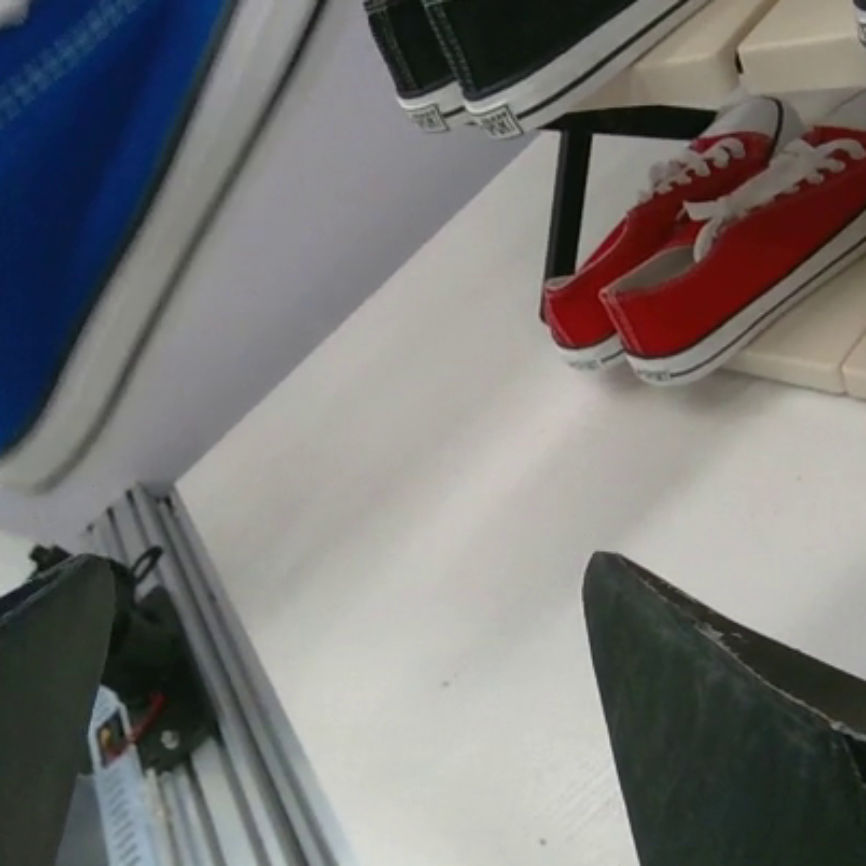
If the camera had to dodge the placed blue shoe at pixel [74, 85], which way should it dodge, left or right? right
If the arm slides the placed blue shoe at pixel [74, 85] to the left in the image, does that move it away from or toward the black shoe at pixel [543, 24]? away from
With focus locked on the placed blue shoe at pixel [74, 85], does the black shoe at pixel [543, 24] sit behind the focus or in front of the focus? behind the focus
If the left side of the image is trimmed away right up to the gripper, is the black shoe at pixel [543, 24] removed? no
